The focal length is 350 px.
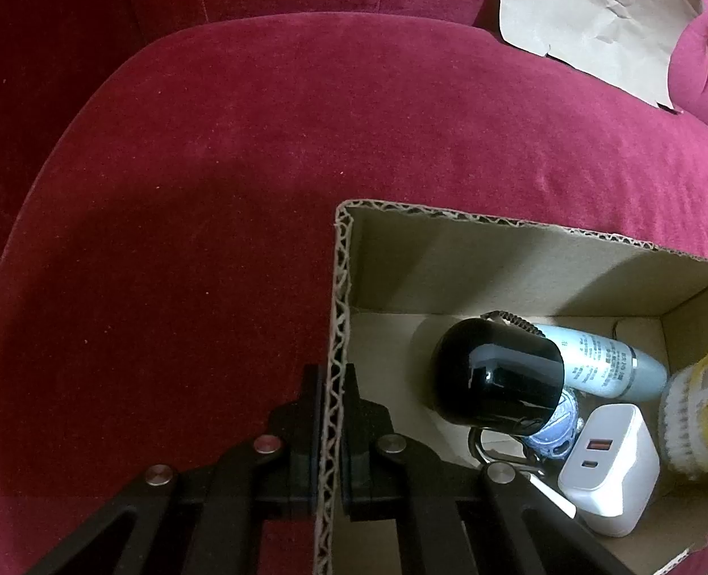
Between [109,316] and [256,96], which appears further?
[256,96]

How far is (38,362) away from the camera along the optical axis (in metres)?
0.116

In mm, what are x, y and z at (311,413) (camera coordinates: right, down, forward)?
(-10, 32, 84)

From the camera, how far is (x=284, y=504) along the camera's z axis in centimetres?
6.1

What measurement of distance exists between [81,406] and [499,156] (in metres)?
0.258

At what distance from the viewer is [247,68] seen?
0.214m

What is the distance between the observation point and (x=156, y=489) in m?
0.056

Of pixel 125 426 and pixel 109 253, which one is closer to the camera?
pixel 125 426

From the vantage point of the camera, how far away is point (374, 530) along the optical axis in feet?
0.352

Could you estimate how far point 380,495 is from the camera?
0.065m

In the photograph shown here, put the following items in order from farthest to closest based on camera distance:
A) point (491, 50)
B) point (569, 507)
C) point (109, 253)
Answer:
point (491, 50)
point (109, 253)
point (569, 507)

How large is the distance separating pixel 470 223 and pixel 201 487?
9.1 cm

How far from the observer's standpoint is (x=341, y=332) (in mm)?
73

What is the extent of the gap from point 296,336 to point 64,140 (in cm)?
24.2

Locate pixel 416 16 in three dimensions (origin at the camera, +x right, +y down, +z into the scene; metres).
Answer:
(0.075, -0.290, 0.289)

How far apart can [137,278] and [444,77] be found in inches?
9.50

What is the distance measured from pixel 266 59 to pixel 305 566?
1.010 feet

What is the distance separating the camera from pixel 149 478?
0.191 ft

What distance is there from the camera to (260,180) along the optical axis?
168mm

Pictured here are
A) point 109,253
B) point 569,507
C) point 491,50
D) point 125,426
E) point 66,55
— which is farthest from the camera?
point 491,50

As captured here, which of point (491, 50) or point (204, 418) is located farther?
point (491, 50)

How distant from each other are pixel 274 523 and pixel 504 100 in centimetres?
28.8

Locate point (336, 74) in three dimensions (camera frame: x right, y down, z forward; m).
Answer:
(-0.010, -0.149, 0.213)
